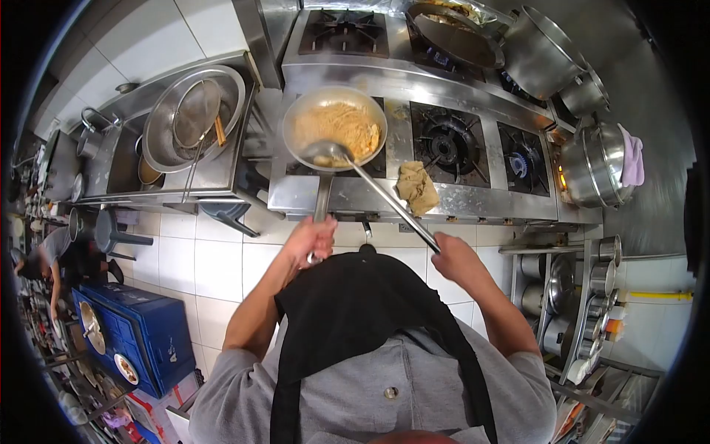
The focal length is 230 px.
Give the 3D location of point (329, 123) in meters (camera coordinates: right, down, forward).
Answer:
(-0.072, -0.268, 0.600)

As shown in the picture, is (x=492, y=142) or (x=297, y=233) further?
(x=492, y=142)

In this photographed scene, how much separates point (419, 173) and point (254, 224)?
1.09 metres

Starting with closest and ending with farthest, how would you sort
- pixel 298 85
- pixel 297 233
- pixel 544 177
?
pixel 297 233, pixel 298 85, pixel 544 177

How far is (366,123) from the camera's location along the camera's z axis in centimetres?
62.2

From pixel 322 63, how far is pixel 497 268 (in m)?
1.79

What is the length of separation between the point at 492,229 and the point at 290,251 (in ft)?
5.35

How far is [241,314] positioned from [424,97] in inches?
34.37

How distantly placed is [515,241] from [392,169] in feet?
5.03

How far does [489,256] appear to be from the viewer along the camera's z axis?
1539 millimetres

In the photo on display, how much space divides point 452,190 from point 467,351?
590mm

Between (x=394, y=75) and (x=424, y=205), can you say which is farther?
(x=394, y=75)

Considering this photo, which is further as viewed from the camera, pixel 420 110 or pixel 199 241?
pixel 199 241

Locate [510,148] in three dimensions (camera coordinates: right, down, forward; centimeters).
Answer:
(67.3, -30.7, 78.5)

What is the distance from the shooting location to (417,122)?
0.71 meters

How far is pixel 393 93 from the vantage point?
729 mm

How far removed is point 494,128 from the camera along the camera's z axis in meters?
0.75

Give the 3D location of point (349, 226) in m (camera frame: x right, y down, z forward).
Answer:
(-0.038, 0.049, 1.424)

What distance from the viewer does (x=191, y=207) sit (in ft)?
4.04

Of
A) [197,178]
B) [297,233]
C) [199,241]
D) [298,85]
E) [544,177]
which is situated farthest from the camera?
[199,241]

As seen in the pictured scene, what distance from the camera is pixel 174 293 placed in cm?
121.5

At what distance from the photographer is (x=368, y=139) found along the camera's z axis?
0.59 metres

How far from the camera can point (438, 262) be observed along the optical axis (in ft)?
1.40
